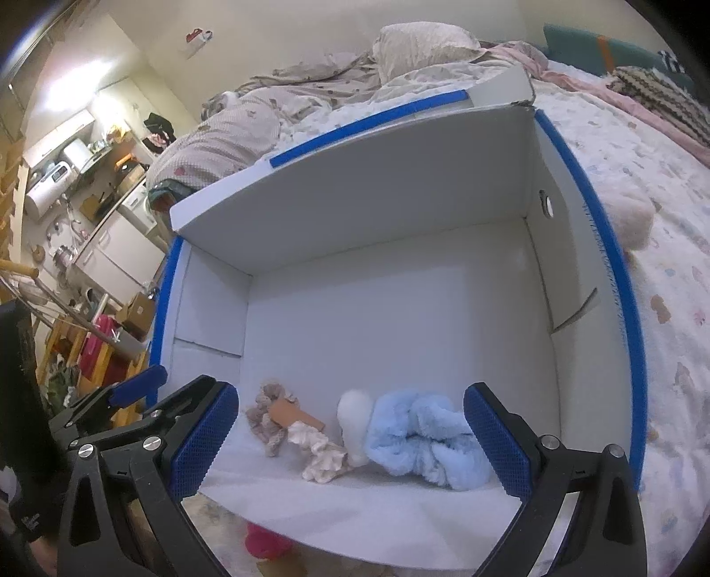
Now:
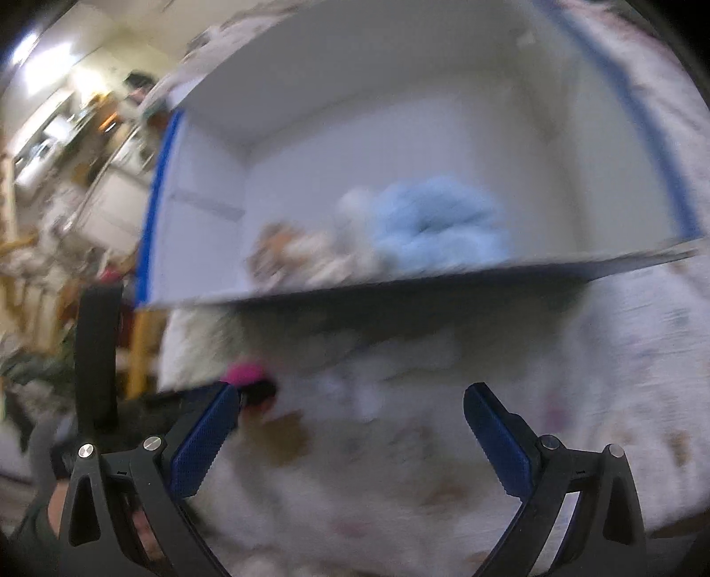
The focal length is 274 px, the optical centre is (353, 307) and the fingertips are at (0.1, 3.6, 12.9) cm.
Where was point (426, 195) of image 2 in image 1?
[420, 412]
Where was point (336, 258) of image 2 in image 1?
[334, 451]
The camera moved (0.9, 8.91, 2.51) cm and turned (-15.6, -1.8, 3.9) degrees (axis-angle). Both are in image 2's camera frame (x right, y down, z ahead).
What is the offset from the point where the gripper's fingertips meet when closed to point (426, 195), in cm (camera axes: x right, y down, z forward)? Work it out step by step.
In image 1: (420, 412)
Lens distortion: too large to triangulate
Estimated depth ≈ 15.7 cm
Right of the camera ≈ 4.6 cm
Down from the camera ≈ -7.0 cm
From the fingertips = (right, down, depth) - fingertips = (4.6, -7.0, 15.7) - (0.1, 3.6, 12.9) = (4.5, -10.6, 2.8) cm
Between the fingers? no
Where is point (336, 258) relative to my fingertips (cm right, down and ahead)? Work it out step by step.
In image 1: (334, 451)
Lens distortion: too large to triangulate
Estimated depth ≈ 17.9 cm
Right of the camera = (x - centre x) × depth / focal length = (336 - 353) × 17.9 / 274 = -1.1 cm
Down from the camera = (y - centre y) × depth / focal length = (258 - 307) × 17.9 / 274 = -3.2 cm
From the fingertips = (right, down, depth) - fingertips = (-1.1, -3.2, 17.9) - (0.1, 3.6, 12.9) = (-1.2, -6.8, 5.0) cm
Between the fingers? no
